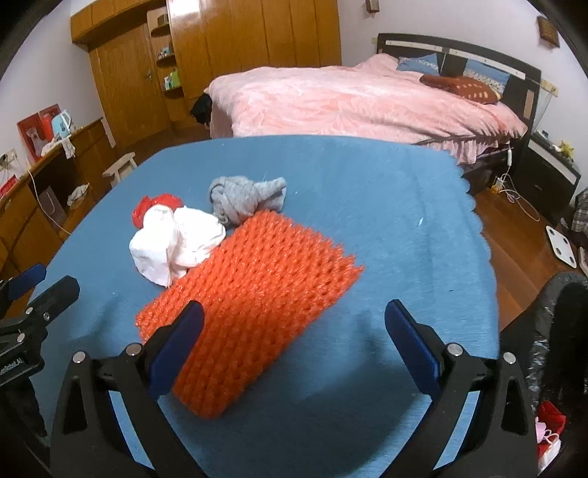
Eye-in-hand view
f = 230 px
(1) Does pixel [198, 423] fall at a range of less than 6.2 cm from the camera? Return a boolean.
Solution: False
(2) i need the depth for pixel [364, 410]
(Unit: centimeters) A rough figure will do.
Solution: About 9 cm.
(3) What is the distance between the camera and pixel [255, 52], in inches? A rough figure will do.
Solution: About 83 in.
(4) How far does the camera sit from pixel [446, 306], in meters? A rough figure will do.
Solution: About 0.13 m.
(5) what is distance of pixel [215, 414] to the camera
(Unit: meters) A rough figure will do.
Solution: About 0.09 m.
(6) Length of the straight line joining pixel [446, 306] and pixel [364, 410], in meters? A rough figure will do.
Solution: About 0.09 m.
